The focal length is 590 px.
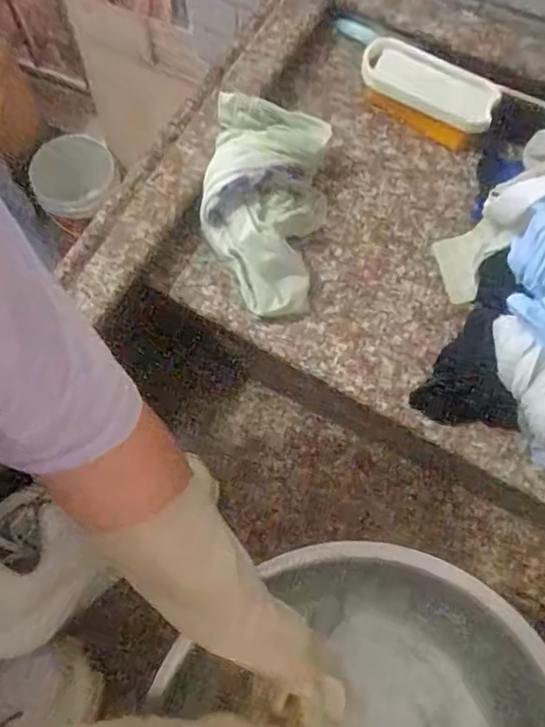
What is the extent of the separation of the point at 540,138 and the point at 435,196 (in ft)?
0.37

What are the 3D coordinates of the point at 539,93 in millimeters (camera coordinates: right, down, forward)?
(279, -278, 636)

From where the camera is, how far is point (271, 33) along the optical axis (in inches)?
25.13

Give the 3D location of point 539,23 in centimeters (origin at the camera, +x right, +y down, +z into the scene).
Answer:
(27.7, -34.8, 63.7)

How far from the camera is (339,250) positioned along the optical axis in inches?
23.63

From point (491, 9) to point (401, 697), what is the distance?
2.325 feet

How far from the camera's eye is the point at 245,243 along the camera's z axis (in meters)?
0.53

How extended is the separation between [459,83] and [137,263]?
0.38 metres

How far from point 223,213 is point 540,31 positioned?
39.2 centimetres

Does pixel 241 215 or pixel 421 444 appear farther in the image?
pixel 421 444

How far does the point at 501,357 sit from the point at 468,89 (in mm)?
308

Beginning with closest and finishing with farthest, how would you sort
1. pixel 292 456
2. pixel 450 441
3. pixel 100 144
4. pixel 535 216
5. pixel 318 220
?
1. pixel 535 216
2. pixel 450 441
3. pixel 318 220
4. pixel 292 456
5. pixel 100 144

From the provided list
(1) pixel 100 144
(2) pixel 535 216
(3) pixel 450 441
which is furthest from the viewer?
(1) pixel 100 144

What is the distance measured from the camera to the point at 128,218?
1.826 ft

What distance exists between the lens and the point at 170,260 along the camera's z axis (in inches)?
22.25

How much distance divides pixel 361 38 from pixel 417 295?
0.31 metres

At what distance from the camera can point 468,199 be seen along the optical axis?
2.094ft

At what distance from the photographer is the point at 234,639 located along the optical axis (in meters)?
0.43

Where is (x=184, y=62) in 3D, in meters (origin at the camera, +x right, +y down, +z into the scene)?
(-0.169, -0.575, 1.199)

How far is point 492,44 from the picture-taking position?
639mm

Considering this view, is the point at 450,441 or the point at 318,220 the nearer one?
the point at 450,441

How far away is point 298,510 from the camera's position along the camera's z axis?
25.27 inches

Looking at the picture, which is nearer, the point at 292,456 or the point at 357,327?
the point at 357,327
